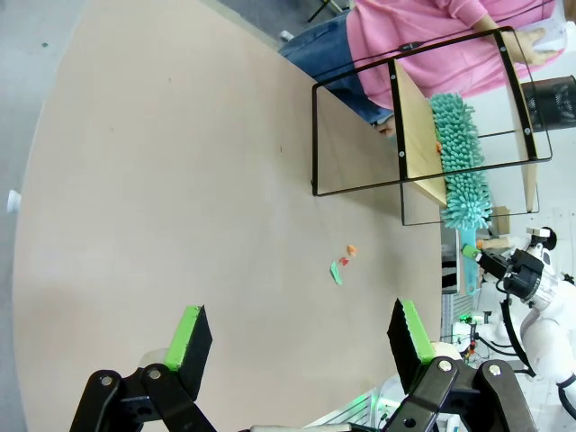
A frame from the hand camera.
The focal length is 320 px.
Depth to the shelf @ [422, 136], please. Report lengths in millimetres. -> 471
The spot at [134, 92] or the spot at [358, 322], farther from camera? -> spot at [358, 322]
Would the spot at [233, 187] be farther from the viewpoint than the spot at [63, 357]? -> Yes
What is the direct line distance between the spot at [233, 187] and the shelf @ [422, 136], in millimetres? -> 306
Depth of the spot at [274, 232] from the viewer, in millimetres? -> 424
